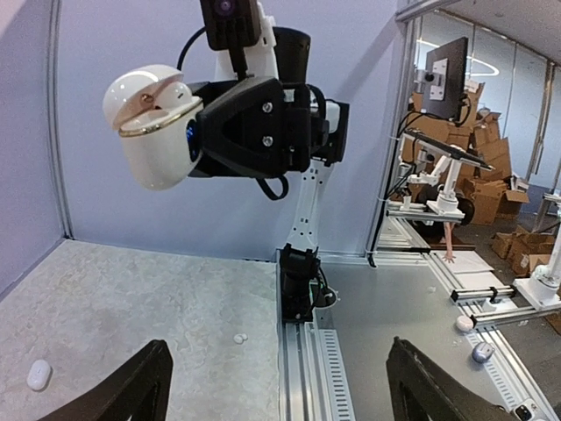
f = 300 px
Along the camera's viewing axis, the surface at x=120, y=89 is 9.4 cm out.
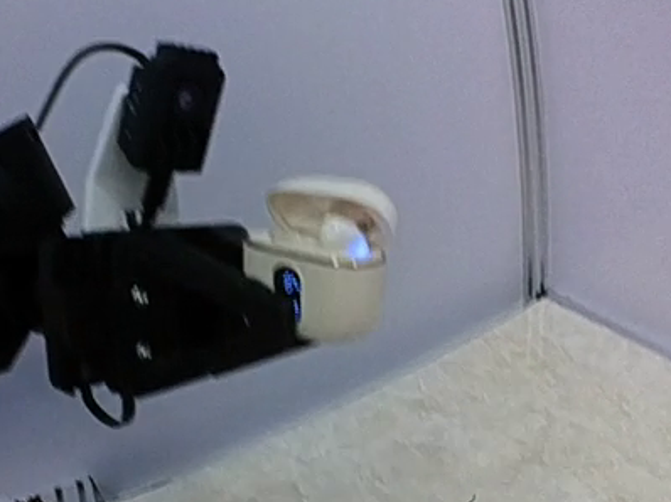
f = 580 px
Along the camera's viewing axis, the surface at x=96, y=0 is 48.9 cm out.
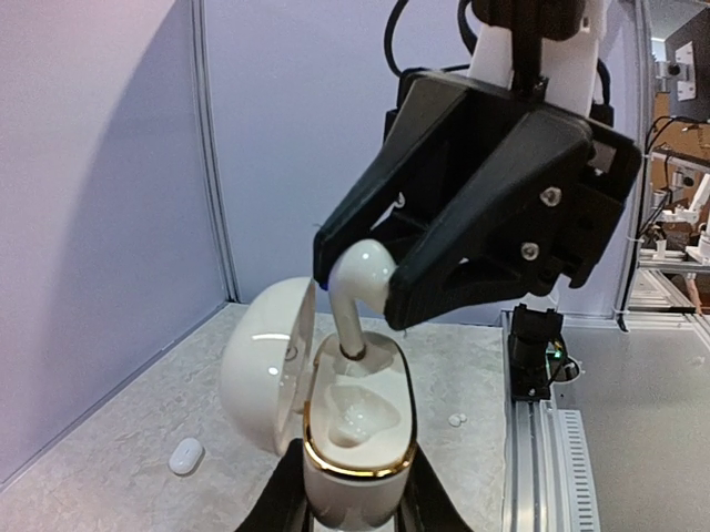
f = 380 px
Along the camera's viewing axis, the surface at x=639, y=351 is 61.1 cm out.
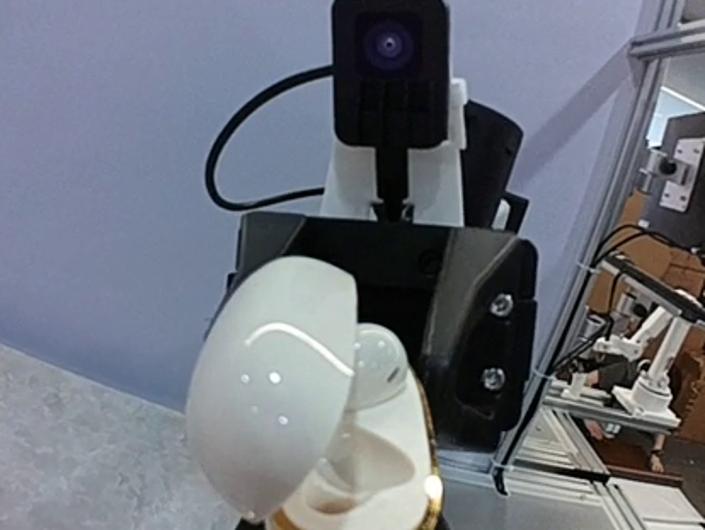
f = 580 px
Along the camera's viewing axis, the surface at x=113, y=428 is 73.4 cm out.
